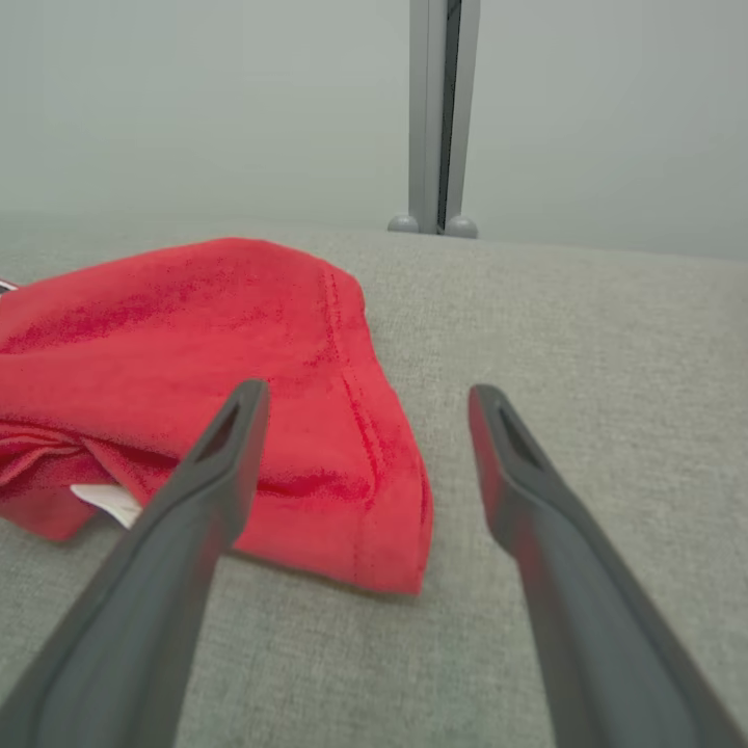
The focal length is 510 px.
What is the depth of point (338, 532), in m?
0.15
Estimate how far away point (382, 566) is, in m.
0.14
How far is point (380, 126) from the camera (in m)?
0.57
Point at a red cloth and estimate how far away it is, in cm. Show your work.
Location: (110, 351)
Edge pixels: (53, 538), (96, 266)
Span in the image = sqrt((96 - 53)^2 + (538 - 266)^2) = 275 px
Actual span ≈ 9.7 cm
Distance from the camera = focal length * actual span / span in the image = 510 * 9.7 / 275 = 18.0 cm
